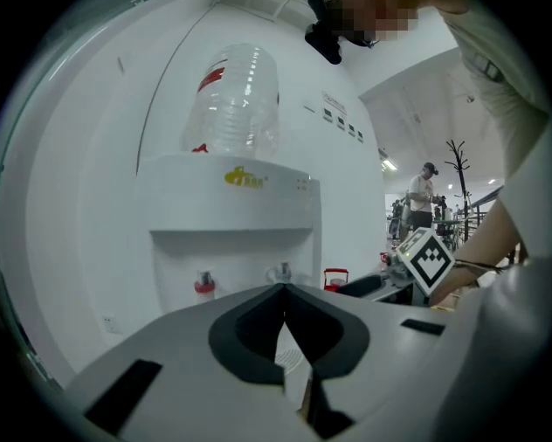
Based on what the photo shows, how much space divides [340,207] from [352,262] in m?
0.360

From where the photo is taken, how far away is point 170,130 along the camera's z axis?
0.333m

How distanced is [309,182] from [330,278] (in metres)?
0.512

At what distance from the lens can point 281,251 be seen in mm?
229

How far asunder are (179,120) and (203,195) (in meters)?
0.463

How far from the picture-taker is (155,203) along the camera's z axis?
0.126 metres

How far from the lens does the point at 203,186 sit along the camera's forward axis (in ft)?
0.496

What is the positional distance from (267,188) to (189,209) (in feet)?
0.357

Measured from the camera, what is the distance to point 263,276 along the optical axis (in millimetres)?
218

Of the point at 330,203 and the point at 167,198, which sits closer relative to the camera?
the point at 167,198

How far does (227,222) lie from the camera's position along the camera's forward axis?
0.163 meters

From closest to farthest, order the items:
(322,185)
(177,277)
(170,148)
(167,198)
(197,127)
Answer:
(167,198)
(177,277)
(197,127)
(170,148)
(322,185)

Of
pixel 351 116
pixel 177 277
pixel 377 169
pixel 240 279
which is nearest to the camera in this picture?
pixel 177 277

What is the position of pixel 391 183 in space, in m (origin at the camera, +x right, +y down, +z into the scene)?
(4.965, -1.639, 4.444)

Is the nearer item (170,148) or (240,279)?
(240,279)

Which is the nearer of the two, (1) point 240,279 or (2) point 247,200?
(2) point 247,200

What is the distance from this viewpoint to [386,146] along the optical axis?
3.320 meters

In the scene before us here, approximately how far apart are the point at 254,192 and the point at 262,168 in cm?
4.0

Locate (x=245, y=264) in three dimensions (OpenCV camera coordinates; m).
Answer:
(-0.049, 0.071, 0.206)

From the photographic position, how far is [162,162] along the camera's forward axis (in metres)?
0.129

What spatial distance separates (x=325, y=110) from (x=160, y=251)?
107.1 cm

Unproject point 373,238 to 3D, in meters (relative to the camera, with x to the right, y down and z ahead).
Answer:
(0.765, 0.142, 0.891)

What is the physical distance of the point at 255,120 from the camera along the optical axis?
27.6 centimetres
